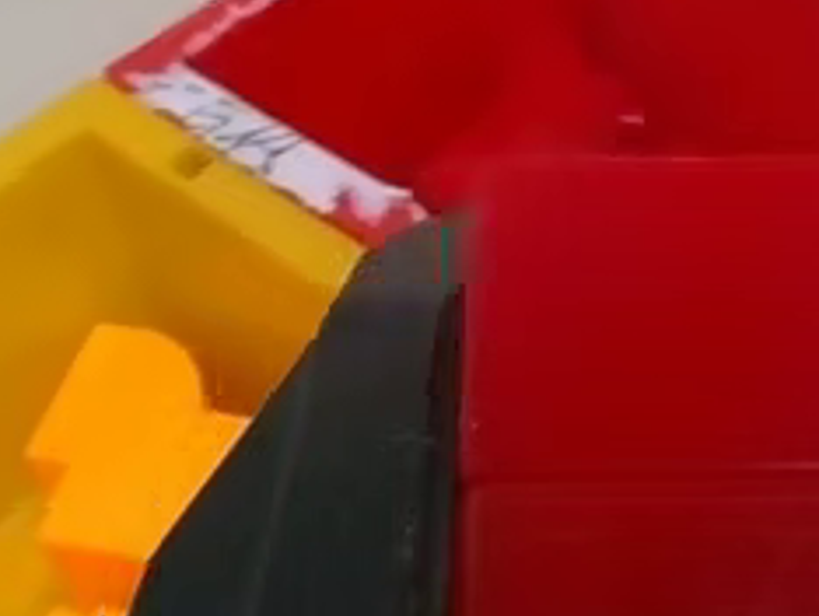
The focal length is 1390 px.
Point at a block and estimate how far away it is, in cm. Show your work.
Pixel: (131, 386)
Endpoints: (37, 427), (187, 352)
Span in the image = sqrt((187 - 37)^2 + (427 - 352)^2) = 168 px
Physical span ≈ 3.0 cm
Depth = focal length * physical span / span in the image = 1390 * 3.0 / 168 = 24.8 cm
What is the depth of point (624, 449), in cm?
6.6
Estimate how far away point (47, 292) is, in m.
0.259
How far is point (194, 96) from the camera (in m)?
0.260
